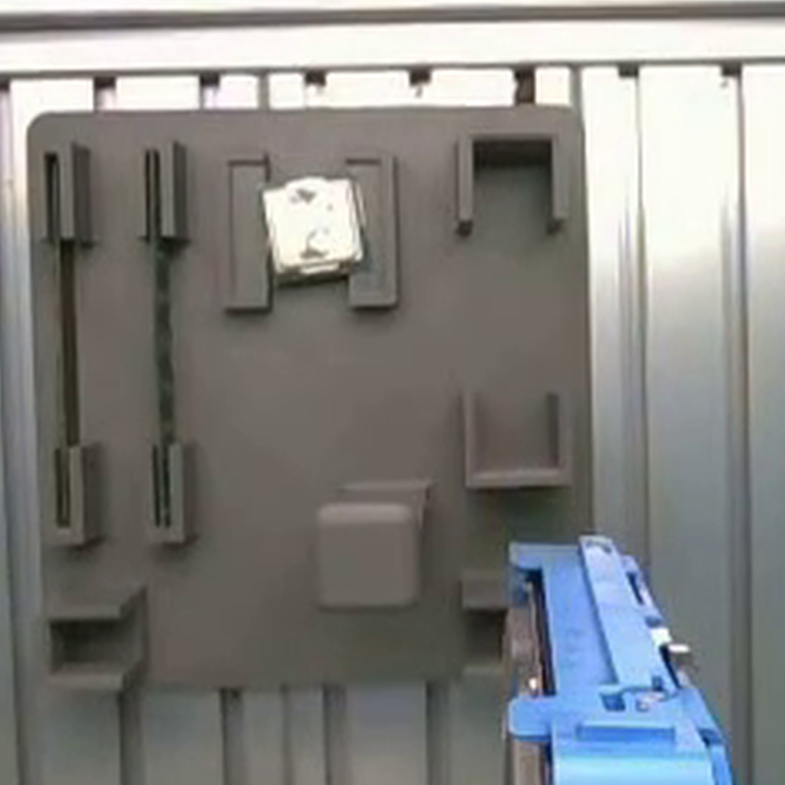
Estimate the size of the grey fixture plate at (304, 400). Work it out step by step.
True size ≈ 21.6 cm
Opposite edges: (305, 112), (318, 688)
Size in the image = √((318 − 305)² + (688 − 112)²) = 576 px
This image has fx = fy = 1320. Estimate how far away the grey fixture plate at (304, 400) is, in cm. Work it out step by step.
Distance from the camera = focal length × true size ÷ size in the image = 1320 × 21.6 ÷ 576 = 49.5 cm
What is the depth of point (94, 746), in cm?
50.6
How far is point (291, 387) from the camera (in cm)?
49.3
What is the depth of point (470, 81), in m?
0.499
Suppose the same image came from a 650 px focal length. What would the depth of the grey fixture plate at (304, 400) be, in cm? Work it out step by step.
Distance from the camera = focal length × true size ÷ size in the image = 650 × 21.6 ÷ 576 = 24.4 cm
